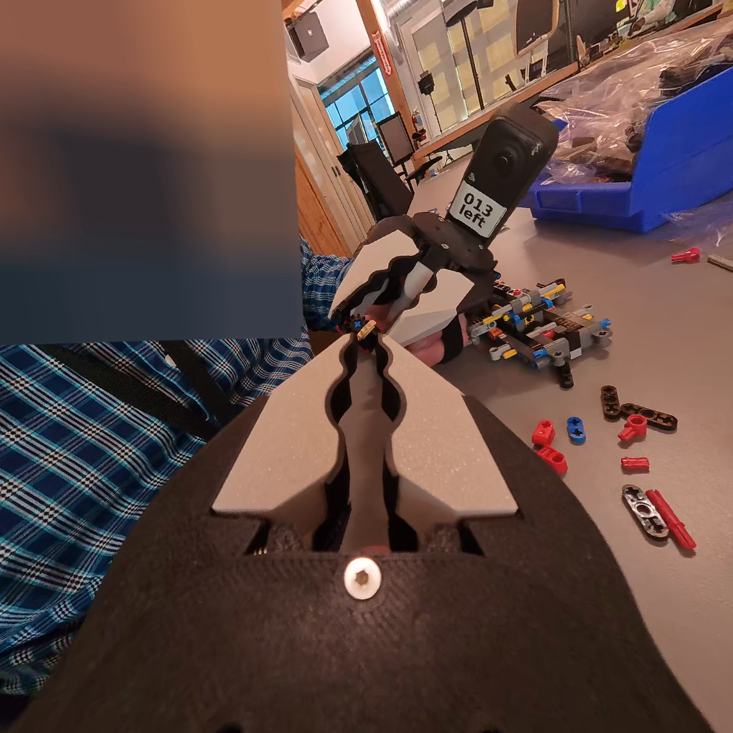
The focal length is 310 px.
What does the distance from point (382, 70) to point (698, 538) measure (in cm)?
517.1

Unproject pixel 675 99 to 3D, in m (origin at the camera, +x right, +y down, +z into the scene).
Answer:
(0.233, -0.201, 0.232)

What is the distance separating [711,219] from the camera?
262 mm

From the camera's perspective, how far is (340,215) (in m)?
4.714

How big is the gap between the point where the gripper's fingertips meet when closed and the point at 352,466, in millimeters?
126

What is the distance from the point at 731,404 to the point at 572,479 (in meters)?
0.085

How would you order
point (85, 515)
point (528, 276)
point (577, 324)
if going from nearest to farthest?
point (85, 515) → point (577, 324) → point (528, 276)

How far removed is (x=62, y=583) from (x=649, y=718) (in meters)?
0.263

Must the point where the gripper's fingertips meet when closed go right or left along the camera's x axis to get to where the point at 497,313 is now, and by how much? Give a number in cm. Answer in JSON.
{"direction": "right", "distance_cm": 10.6}

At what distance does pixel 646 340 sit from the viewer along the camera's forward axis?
0.665 ft

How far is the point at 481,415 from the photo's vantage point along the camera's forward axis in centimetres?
8.8

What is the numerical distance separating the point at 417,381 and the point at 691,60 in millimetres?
391

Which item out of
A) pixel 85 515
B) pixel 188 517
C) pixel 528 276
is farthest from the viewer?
pixel 528 276

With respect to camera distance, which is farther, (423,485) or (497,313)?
(497,313)

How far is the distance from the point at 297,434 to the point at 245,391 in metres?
0.234

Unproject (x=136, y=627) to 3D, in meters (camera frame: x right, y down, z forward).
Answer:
(-0.034, 0.038, 0.045)

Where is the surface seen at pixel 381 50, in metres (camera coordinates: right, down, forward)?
(0.178, -3.723, 3.624)

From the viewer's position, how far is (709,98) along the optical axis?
235 millimetres

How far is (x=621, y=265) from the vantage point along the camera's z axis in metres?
0.277

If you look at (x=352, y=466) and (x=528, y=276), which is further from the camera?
(x=528, y=276)

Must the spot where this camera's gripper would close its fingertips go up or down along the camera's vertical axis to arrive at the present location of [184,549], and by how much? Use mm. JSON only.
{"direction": "down", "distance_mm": 49}

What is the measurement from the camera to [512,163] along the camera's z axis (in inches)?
7.88

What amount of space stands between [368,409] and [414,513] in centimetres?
21.3

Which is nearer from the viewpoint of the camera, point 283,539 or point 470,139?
point 283,539

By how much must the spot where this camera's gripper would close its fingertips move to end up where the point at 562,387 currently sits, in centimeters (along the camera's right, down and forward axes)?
(12.9, 2.9, 5.1)

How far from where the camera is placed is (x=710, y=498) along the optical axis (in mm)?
129

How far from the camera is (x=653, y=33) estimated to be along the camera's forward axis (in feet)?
10.420
